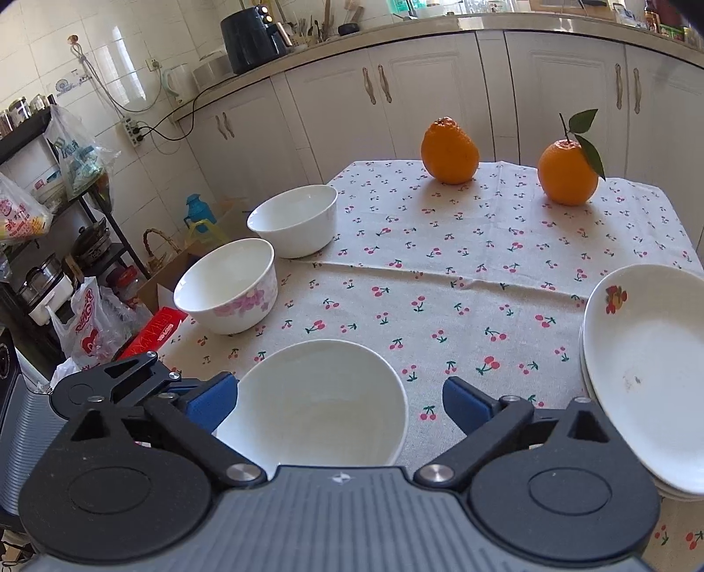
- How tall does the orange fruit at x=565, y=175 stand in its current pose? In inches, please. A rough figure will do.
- 3 in
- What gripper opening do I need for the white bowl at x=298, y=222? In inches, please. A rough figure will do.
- 3 in
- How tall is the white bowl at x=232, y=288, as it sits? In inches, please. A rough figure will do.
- 2 in
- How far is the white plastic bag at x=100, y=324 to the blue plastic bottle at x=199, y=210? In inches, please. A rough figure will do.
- 33 in
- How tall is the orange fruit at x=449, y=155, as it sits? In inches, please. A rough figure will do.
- 3 in
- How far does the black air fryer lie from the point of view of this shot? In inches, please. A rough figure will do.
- 39 in
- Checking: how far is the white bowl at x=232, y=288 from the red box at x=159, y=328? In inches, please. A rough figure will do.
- 15 in
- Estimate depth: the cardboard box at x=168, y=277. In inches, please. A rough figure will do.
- 40 in
